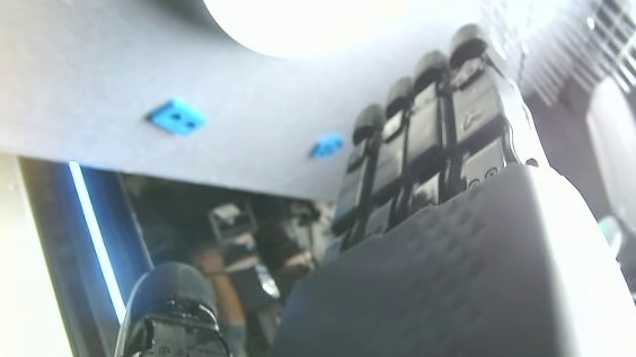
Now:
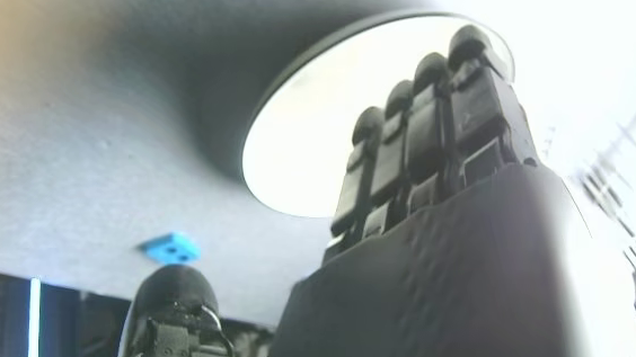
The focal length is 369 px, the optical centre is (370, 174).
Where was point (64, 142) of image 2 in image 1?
[28, 0]
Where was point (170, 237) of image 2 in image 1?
[171, 103]
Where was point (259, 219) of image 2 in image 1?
[252, 76]
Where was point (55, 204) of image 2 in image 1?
[49, 75]
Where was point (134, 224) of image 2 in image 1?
[132, 92]
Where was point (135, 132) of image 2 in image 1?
out of view
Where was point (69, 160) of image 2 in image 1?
[41, 22]
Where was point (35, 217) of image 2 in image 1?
[37, 93]
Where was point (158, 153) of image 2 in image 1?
[123, 3]
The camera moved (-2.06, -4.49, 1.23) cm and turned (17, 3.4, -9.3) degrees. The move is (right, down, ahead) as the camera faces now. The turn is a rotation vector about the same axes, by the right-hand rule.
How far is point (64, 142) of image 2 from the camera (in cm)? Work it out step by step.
In image 1: (28, 0)
Lens distortion: too large to triangulate
Depth by eye ~ 18.5 cm
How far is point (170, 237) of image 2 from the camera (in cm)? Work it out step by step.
In image 1: (171, 103)
Lens distortion: small
With the camera's turn undone = (171, 103) rotated by (-17, -3.4, 9.3) degrees = (153, 179)
Parallax in y = 179 - 237 = -58 px
Pixels from centre = 179 - 174 = 5 px
Depth = (focal length * move down - pixels from centre * move ahead) / parallax = (369 * (-4.49) - 5 * 1.23) / (-58) = (-1656.81 - 6.15) / (-58) = -1662.96 / (-58) = 28.7 cm
